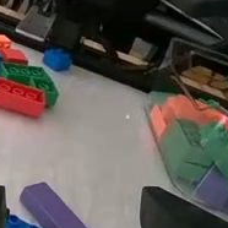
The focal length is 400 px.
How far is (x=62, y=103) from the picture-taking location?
523 mm

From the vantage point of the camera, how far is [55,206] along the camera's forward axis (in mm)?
321

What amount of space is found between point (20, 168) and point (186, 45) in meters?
0.37

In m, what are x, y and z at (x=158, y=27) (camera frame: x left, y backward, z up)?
(-0.095, -0.955, 0.195)

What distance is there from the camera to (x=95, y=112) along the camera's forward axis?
54.1cm

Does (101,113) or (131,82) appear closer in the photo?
(101,113)

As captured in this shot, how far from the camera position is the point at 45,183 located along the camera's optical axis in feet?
1.12

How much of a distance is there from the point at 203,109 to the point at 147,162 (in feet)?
0.30

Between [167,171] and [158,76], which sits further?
[158,76]

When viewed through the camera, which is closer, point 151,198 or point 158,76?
point 151,198

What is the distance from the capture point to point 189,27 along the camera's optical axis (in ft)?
3.20

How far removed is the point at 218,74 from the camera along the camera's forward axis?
2.197 feet

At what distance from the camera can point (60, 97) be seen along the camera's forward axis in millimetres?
534

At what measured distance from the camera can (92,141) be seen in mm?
473

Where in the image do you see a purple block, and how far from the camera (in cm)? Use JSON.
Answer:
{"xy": [59, 217], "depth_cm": 31.1}

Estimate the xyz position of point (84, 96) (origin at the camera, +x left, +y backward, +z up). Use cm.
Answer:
(4.4, -57.0, 2.5)

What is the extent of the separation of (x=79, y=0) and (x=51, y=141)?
0.28 meters

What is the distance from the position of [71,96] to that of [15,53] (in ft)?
0.32
